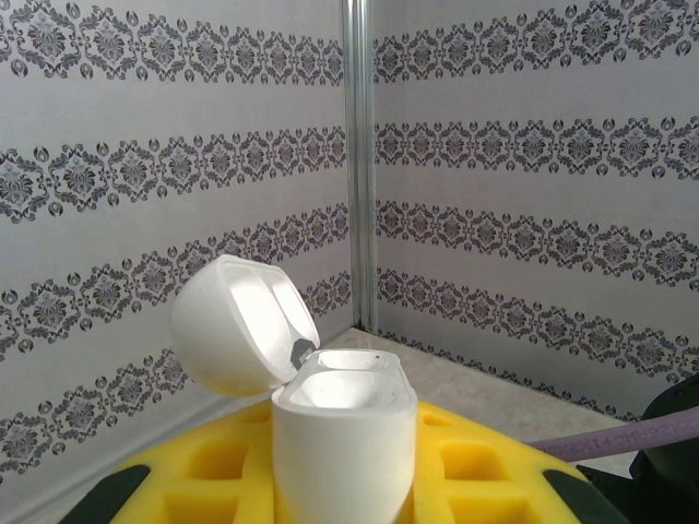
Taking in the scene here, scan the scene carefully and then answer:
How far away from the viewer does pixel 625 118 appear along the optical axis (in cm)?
51.9

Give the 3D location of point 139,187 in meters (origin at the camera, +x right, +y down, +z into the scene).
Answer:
(-0.241, -0.093, 0.508)

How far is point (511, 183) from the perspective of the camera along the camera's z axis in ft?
2.065

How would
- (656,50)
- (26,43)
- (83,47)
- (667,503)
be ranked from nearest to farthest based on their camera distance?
(667,503), (26,43), (83,47), (656,50)

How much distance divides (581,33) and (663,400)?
0.508 metres

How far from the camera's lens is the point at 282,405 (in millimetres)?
64

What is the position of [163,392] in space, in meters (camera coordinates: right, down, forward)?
(-0.243, 0.172, 0.579)

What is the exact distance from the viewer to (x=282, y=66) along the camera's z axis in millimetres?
632

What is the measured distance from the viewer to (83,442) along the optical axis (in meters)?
0.507

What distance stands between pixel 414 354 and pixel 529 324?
0.190 m

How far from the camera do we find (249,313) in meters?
0.094

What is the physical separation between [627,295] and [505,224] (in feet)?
0.618

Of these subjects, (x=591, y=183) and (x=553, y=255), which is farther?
(x=553, y=255)

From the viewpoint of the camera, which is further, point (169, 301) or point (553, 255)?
point (553, 255)

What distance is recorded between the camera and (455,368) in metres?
0.683

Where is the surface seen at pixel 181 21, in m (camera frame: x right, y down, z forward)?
(-0.192, -0.293, 0.509)

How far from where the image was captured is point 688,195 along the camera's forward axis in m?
0.500

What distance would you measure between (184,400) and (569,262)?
1.907 ft

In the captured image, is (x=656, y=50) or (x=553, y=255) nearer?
(x=656, y=50)

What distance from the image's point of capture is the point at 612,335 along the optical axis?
1.957ft

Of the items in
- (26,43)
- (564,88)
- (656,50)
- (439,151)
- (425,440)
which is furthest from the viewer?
(439,151)

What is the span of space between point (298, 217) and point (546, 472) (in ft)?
2.195

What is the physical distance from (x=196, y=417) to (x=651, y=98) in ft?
2.357
